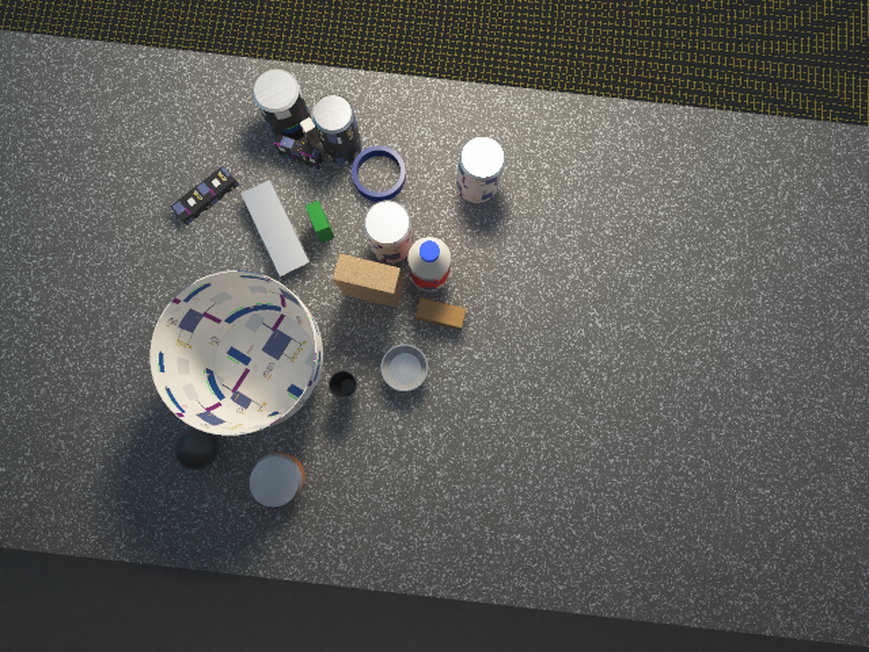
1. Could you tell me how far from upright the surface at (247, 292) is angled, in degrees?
12°
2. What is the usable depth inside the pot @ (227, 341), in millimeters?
163 mm
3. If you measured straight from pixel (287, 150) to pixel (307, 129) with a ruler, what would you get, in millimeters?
49 mm
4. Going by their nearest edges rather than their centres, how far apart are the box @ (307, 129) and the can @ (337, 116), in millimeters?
8 mm
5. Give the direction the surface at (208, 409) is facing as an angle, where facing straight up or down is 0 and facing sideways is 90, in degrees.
78°
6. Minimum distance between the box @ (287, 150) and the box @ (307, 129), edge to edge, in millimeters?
15 mm
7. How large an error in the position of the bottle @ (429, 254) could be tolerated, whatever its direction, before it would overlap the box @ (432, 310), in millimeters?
18 mm
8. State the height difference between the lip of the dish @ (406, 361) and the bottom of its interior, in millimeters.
29 mm
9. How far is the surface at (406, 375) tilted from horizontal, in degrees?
1°
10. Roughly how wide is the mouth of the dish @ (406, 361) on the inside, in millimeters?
71 mm
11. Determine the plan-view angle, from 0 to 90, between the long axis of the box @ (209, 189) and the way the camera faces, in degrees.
45°
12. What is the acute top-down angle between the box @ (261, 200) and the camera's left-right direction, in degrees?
63°
